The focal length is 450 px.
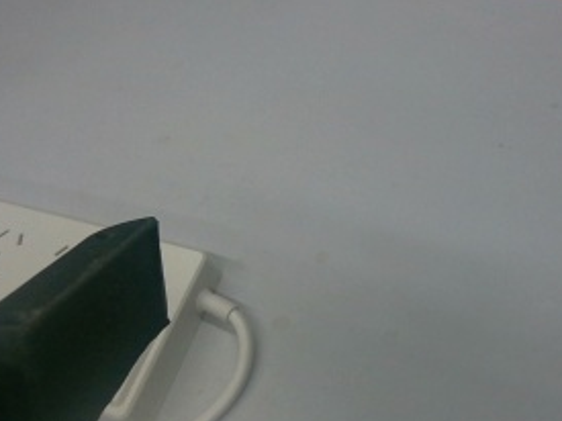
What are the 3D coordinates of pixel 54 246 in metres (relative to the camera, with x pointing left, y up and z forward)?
(0.127, -0.020, 0.268)

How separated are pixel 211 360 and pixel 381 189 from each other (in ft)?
0.451

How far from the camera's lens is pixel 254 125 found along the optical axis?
1.057ft

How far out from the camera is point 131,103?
362 millimetres

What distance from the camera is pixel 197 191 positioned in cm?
30.0

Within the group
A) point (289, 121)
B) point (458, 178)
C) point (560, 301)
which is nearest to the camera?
point (560, 301)

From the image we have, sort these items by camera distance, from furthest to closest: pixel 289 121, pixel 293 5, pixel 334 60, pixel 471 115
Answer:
pixel 293 5 > pixel 334 60 > pixel 289 121 > pixel 471 115

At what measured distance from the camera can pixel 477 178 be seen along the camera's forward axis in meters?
0.259

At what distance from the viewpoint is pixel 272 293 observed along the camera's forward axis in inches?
9.79

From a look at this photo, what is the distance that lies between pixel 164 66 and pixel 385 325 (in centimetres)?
28.0

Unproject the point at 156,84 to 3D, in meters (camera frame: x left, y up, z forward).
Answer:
(0.099, 0.101, 0.369)

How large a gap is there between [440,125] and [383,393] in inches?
6.88

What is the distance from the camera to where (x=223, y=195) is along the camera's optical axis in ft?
0.964

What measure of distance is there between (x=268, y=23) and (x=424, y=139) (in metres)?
0.186

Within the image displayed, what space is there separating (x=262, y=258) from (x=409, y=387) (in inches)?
4.20

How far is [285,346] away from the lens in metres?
0.231

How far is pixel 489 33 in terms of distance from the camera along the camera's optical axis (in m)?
0.325

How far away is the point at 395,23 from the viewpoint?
35.3cm

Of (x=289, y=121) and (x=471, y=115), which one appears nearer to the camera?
(x=471, y=115)

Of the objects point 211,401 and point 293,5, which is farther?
point 293,5

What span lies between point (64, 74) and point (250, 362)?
0.310 metres

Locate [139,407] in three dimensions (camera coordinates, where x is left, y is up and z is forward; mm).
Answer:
(64, -90, 213)

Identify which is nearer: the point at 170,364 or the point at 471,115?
the point at 170,364
